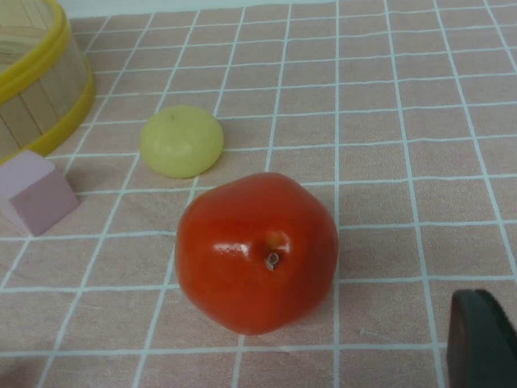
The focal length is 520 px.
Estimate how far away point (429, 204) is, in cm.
32.5
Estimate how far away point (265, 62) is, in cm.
46.3
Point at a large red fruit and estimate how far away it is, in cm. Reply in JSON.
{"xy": [255, 231], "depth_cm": 22.0}
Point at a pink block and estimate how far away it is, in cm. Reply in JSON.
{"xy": [28, 188], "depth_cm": 30.8}
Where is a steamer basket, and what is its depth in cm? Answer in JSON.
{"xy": [18, 76], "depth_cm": 35.2}
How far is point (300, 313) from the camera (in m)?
0.241
